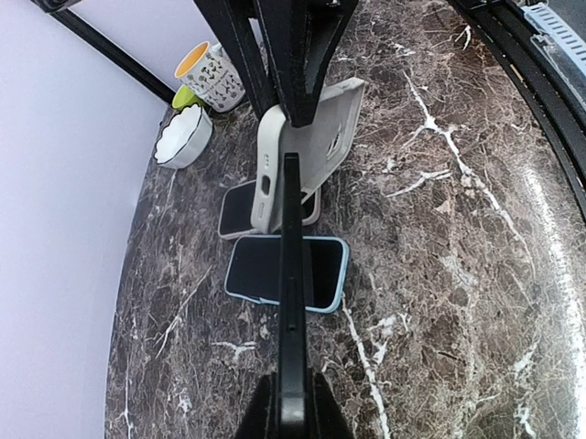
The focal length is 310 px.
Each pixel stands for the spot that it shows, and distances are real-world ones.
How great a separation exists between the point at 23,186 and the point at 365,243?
1.998ft

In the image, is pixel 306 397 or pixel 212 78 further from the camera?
pixel 212 78

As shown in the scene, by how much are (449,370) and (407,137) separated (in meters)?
0.238

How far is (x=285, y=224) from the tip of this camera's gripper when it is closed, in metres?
0.057

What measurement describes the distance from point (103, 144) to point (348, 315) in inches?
25.98

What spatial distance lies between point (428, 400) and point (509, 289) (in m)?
0.110

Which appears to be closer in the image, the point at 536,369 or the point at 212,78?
the point at 536,369

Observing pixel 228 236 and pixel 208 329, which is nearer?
pixel 208 329

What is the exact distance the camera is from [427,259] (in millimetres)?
257

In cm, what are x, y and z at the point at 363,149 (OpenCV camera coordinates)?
(9.0, -8.2, 34.7)

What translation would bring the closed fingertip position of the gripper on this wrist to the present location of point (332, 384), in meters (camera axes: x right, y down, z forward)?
(0.041, 0.095, 0.166)

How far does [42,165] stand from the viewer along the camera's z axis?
0.497 metres

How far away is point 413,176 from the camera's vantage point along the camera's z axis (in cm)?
29.7

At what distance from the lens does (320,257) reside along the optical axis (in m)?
0.310

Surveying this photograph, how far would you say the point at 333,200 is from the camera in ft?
1.125

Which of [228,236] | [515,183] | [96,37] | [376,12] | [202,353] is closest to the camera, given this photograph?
[515,183]

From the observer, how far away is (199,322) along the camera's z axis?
38.6 centimetres

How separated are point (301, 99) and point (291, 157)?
2.8 cm

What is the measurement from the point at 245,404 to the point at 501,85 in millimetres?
448

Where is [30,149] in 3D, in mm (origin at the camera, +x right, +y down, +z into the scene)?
(-514, -144, 477)

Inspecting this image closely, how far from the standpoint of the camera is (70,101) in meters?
0.574

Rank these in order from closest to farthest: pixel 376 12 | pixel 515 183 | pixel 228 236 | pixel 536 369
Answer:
pixel 536 369
pixel 515 183
pixel 228 236
pixel 376 12

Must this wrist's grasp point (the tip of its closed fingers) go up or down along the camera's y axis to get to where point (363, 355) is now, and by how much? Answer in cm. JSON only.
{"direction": "down", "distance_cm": 6.5}

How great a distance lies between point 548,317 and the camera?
175 millimetres

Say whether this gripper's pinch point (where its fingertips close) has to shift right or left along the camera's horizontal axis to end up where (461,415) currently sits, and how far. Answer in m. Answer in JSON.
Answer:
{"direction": "right", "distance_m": 0.134}

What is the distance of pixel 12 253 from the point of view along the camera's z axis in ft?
1.351

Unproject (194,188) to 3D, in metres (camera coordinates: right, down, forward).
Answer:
(-0.155, -0.054, 0.520)
